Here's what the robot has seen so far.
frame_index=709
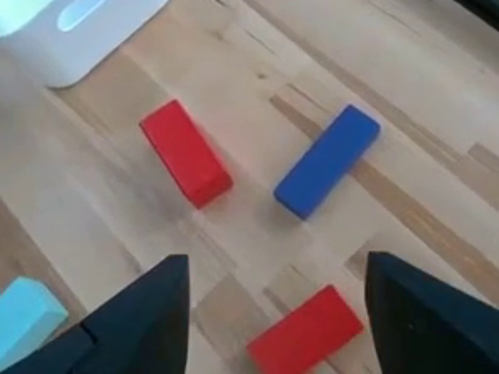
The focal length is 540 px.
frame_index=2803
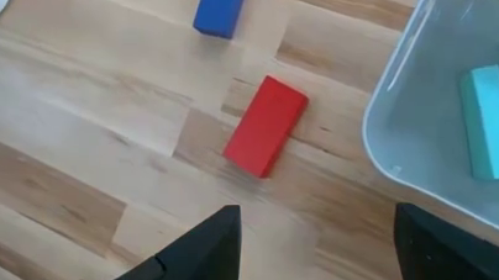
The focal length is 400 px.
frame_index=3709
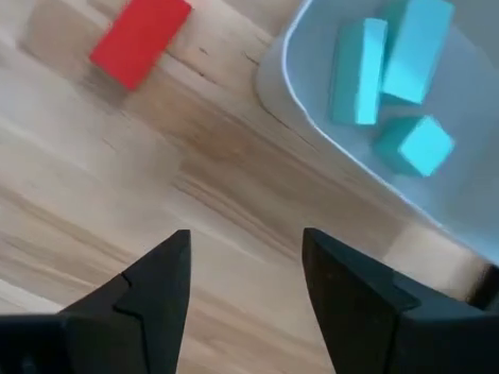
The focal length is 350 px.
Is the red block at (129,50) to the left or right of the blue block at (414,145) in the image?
Left
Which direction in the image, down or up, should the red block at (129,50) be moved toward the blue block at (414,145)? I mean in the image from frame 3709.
Down
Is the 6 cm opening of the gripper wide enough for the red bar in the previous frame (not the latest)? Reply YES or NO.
YES
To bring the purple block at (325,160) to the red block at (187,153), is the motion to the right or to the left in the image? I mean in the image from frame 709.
Left
